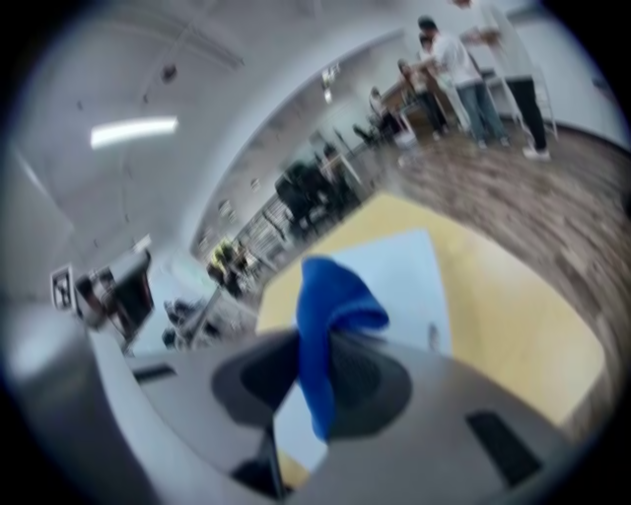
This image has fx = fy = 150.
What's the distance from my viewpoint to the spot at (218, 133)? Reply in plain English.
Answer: 2.16 metres from the camera.
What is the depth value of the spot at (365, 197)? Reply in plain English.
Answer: Maybe 2.34 metres.
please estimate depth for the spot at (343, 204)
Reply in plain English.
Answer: About 2.42 metres.
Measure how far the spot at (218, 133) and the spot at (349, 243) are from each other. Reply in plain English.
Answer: Roughly 3.62 metres.
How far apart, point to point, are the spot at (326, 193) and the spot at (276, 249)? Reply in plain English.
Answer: 2.42 metres or so.
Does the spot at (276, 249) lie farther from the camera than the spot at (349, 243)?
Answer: Yes.
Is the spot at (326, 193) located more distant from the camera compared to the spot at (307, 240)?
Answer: No.
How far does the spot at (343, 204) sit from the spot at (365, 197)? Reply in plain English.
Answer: About 0.38 metres, straight-line.
